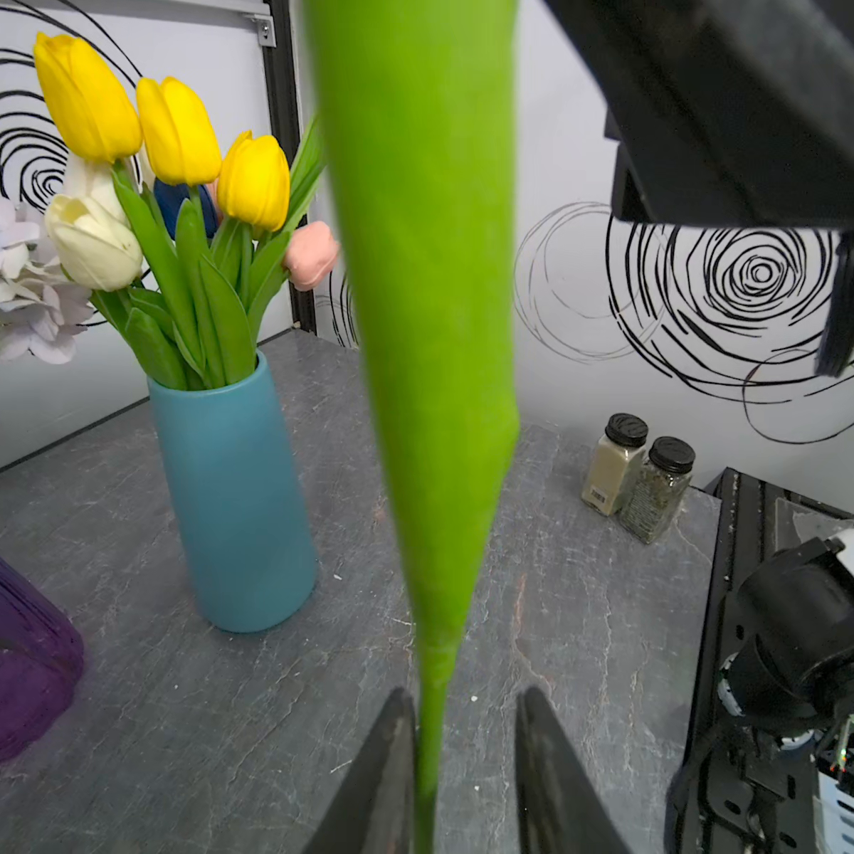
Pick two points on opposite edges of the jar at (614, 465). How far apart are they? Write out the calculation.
Real span ≈ 11.0 cm
Edges: (595, 509), (637, 417)
Apparent span = √((637 − 595)² + (509 − 417)²) = 101 px
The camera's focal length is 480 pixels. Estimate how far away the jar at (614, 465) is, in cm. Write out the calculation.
Depth = focal length × real span / apparent span = 480 × 11.0 / 101 = 52.3 cm
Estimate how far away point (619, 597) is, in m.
0.469
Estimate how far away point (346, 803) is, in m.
0.065
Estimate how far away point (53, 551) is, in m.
0.449
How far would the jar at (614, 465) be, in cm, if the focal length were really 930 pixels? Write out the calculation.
Depth = focal length × real span / apparent span = 930 × 11.0 / 101 = 101.3 cm
